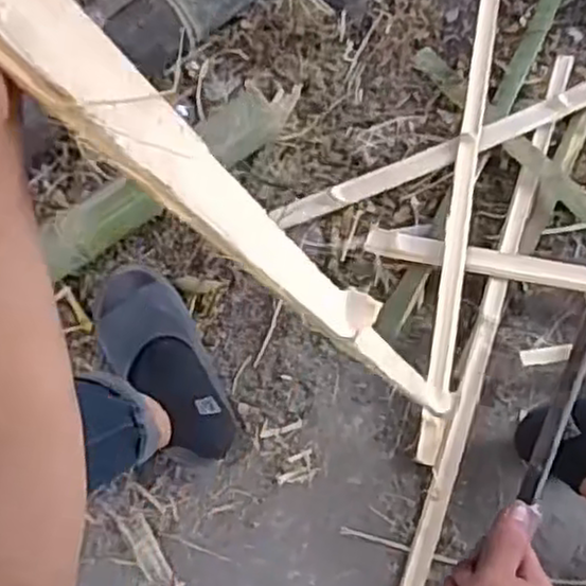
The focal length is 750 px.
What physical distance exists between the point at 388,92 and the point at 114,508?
0.674 metres

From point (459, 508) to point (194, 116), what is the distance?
644 millimetres

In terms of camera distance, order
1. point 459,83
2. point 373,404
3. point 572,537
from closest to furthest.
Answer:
point 572,537 < point 373,404 < point 459,83

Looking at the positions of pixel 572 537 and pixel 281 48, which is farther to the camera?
pixel 281 48

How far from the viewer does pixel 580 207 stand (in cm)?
99.2

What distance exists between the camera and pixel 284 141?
3.457 feet

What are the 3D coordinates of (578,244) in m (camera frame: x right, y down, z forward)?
(0.390, -0.065, 1.039)

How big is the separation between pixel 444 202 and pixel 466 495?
1.261 feet

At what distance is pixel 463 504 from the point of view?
890 mm

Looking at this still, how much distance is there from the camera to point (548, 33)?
1096 millimetres

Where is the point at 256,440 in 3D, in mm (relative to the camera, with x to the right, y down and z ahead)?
(-46, 189, 945)

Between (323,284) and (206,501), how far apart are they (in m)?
0.590

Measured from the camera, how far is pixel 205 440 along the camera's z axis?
2.863 feet

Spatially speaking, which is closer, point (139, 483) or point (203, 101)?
point (139, 483)

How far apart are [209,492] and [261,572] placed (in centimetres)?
11.8

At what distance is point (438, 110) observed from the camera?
107.5 cm

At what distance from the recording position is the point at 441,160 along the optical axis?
3.355 feet

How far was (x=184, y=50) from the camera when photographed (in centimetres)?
106.8

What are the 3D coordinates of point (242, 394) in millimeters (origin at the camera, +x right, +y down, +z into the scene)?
(-66, 134, 972)

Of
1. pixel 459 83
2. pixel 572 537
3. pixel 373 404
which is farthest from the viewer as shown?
pixel 459 83

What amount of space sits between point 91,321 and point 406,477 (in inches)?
18.12

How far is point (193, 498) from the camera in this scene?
921 mm
